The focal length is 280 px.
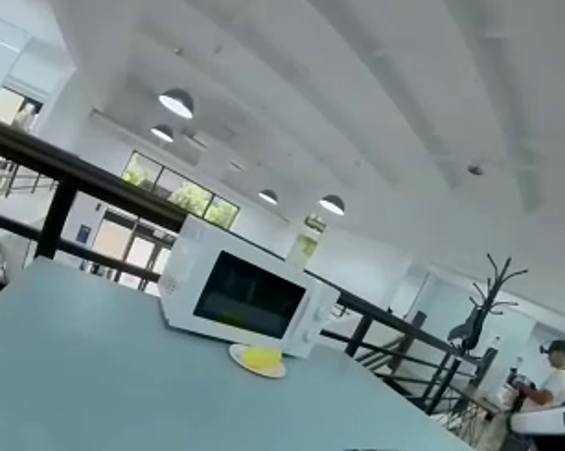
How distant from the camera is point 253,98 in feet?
17.433

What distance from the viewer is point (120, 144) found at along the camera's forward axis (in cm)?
682.9

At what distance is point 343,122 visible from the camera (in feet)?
16.087

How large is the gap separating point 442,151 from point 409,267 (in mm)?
2302

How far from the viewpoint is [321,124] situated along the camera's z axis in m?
5.180

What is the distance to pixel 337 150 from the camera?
5.625 metres

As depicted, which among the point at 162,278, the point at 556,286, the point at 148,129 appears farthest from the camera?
the point at 148,129

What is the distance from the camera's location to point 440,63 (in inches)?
112.26

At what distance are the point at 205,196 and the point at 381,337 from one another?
212.44 inches

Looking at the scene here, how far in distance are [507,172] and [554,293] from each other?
6.939 ft

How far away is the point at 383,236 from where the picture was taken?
5598mm

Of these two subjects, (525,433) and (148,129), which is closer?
(525,433)

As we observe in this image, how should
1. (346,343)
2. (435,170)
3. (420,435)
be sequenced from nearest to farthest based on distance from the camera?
(420,435) < (346,343) < (435,170)

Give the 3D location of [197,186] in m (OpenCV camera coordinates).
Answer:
(-2.099, -0.996, 7.304)

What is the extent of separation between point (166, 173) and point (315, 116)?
4097 mm

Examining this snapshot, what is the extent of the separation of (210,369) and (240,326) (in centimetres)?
17.6

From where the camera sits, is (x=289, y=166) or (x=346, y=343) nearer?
(x=346, y=343)

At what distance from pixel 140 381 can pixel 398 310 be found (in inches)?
211.15

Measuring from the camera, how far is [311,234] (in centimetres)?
87.9

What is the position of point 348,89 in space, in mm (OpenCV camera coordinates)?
(901, -2097, 4192)

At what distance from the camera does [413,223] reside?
5285mm

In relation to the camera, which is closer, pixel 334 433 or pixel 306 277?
pixel 334 433

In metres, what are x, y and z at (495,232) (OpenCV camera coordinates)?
(3.640, -0.094, 4.013)
